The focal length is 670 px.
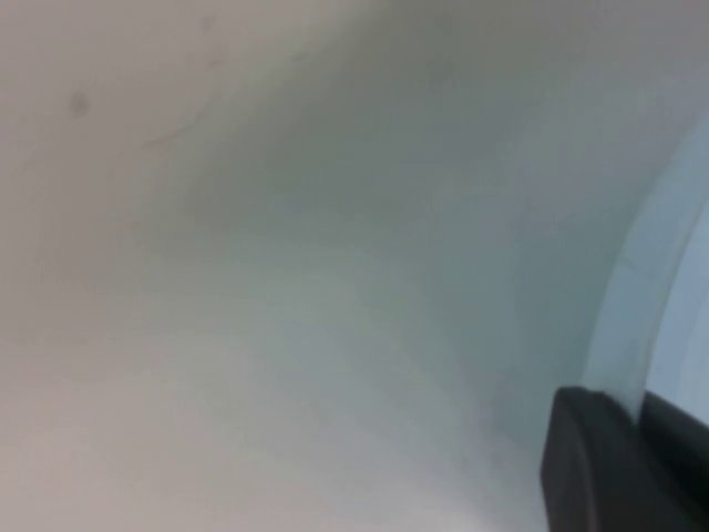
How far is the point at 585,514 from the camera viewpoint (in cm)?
9.4

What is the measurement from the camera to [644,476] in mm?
86

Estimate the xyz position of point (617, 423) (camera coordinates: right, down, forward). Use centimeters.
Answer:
(3.8, 2.2, 9.9)

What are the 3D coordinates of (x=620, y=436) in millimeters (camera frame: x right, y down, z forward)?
(37, 23, 96)

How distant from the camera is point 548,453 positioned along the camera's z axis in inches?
4.63

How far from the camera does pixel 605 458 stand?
9.0 cm

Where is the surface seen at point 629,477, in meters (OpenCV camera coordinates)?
(0.034, 0.026, 0.086)

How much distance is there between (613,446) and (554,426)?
2.2 cm

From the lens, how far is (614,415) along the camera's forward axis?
10.3 centimetres

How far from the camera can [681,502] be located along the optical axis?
0.266ft

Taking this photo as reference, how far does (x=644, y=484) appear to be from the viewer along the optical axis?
0.084 metres

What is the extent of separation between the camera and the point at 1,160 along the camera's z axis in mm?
139

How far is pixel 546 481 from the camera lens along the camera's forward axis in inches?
4.61
